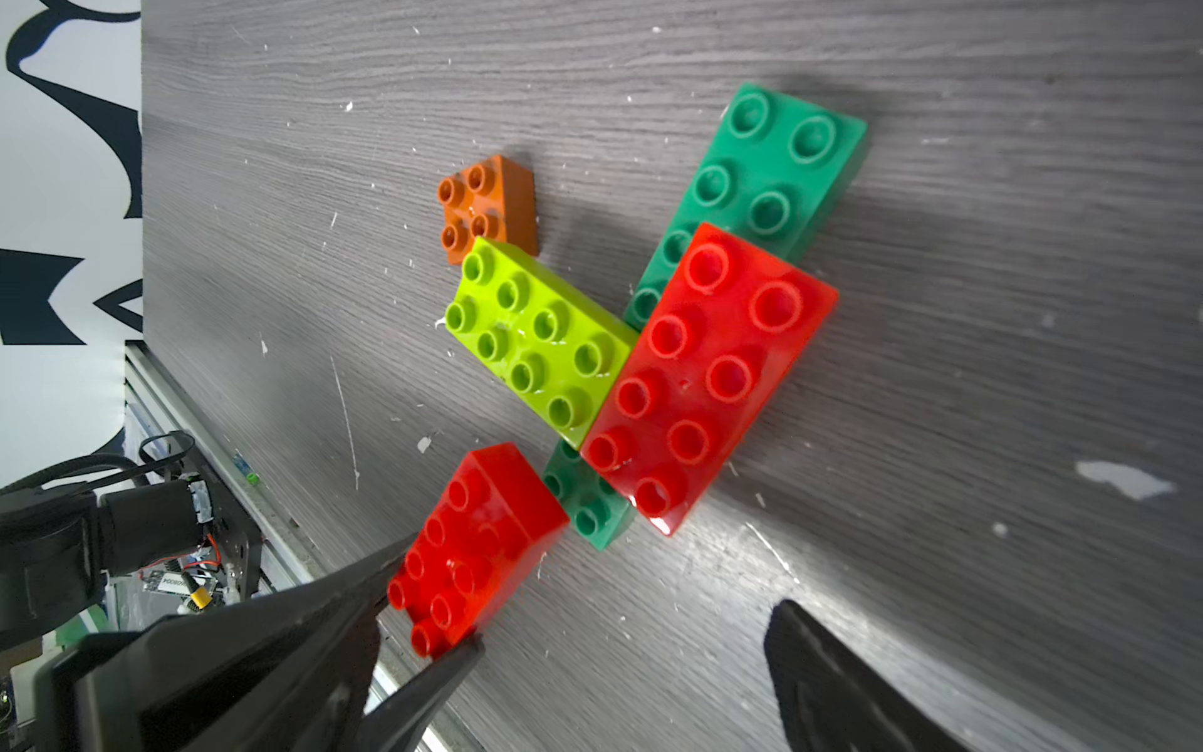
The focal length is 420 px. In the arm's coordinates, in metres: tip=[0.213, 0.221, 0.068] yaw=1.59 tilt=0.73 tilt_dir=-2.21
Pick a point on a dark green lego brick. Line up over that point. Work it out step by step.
Dark green lego brick: at (599, 510)
Where the gripper would land: (682, 533)
Error right in the image: about -0.016 m
Error up in the image: about 0.012 m
Image right, in the arm's axes = (cos(yaw), sin(yaw)) = (cos(1.59), sin(1.59)) = (-0.019, 1.000)
Image up, in the arm's axes = (-sin(yaw), cos(yaw)) = (-1.000, -0.019)
Move = error right * image right + error up * image up = -0.016 * (-0.019, 1.000) + 0.012 * (-1.000, -0.019) = (-0.012, -0.016) m
New position = tip + move = (0.213, 0.221) + (-0.012, -0.016) = (0.201, 0.205) m
Distance to move = sqrt((-0.012)^2 + (-0.016)^2) = 0.02000 m
Lined up already (within 0.02 m)? 0.02000 >= 0.02, so no
